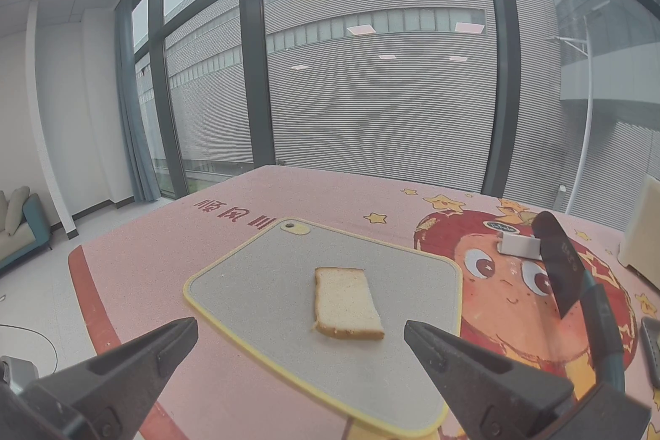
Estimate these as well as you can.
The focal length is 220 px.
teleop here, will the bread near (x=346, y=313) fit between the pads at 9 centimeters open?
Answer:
Yes.
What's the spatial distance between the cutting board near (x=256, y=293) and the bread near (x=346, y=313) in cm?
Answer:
~9.1 centimeters.
